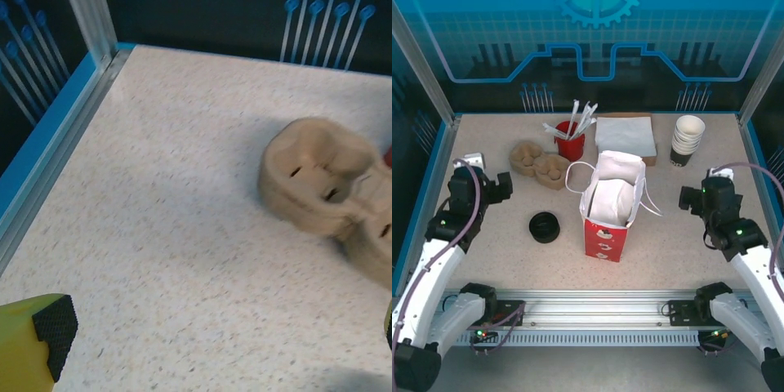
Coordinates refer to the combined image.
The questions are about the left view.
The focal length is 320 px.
fingertips → the brown pulp cup carrier located at (371, 205) ... 235 millimetres
